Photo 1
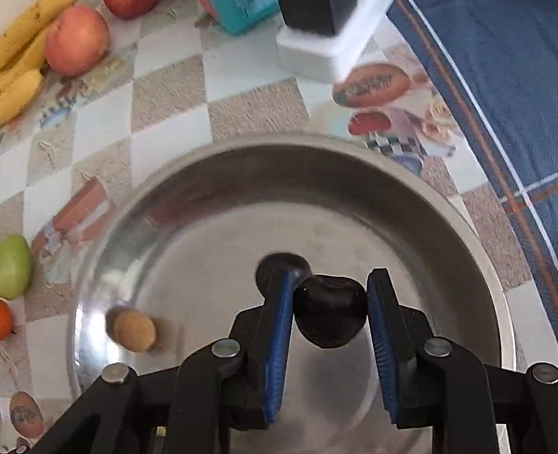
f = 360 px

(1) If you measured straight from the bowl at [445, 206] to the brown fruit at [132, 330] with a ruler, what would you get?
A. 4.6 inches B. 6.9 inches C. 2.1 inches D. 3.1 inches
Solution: B.
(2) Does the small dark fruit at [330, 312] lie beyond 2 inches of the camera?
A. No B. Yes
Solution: B.
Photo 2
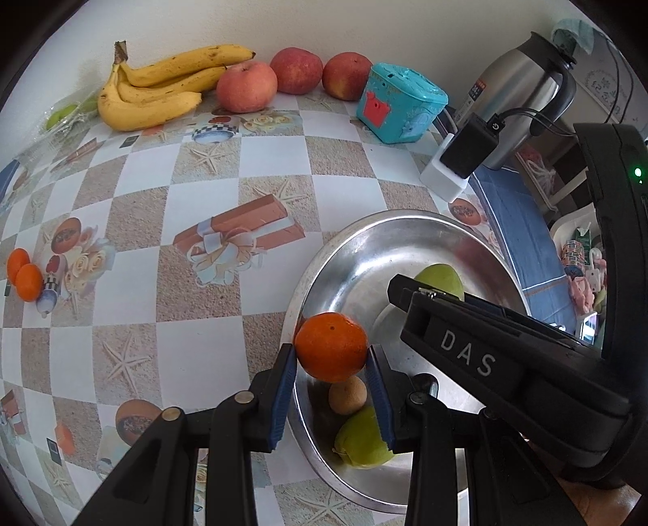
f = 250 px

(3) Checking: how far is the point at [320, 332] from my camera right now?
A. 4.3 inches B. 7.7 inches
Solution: A.
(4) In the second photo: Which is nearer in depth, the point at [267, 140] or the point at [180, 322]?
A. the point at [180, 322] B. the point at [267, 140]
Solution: A.
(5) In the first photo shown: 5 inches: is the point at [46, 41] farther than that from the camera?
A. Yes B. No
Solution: A.
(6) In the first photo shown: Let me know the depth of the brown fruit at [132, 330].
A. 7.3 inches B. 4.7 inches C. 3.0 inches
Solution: A.
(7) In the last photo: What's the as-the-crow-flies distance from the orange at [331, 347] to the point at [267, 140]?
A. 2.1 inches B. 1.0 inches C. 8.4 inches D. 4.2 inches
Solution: C.
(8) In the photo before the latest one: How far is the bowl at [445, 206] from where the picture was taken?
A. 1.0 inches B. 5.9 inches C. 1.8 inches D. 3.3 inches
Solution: B.
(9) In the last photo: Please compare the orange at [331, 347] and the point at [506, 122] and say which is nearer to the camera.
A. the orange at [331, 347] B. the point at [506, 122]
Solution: A.
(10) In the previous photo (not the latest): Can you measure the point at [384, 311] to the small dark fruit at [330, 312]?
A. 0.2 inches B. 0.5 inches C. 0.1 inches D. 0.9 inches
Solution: D.
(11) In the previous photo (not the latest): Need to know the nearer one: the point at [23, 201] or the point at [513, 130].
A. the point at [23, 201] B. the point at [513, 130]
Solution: B.
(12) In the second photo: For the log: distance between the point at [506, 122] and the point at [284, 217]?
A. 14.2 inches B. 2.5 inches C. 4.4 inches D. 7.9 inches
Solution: A.
